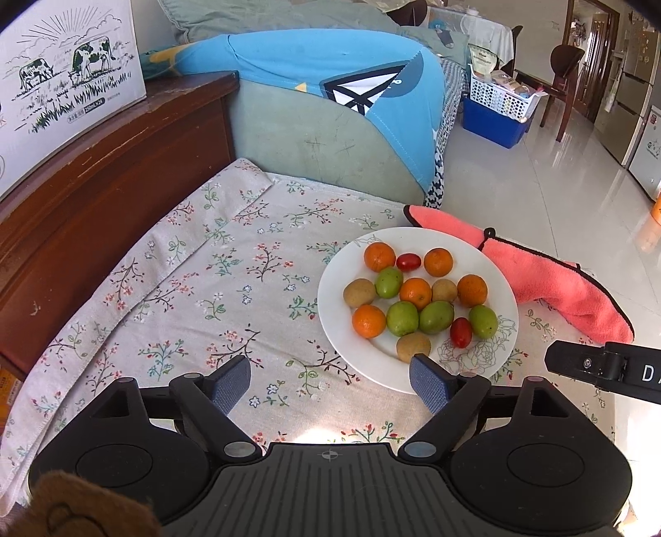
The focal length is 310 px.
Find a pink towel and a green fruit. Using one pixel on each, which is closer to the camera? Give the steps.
Pink towel: at (536, 274), depth ≈ 29.4 cm
Green fruit: at (403, 314), depth ≈ 26.6 cm
Compare the depths: 26.6 < 29.4
Closer to the camera: green fruit
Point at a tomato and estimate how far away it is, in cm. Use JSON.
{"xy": [460, 331], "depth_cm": 26.0}
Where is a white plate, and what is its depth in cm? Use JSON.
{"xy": [372, 358], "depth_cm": 25.9}
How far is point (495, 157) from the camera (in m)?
1.324
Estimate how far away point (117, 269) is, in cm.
28.2
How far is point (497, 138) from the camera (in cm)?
143.0
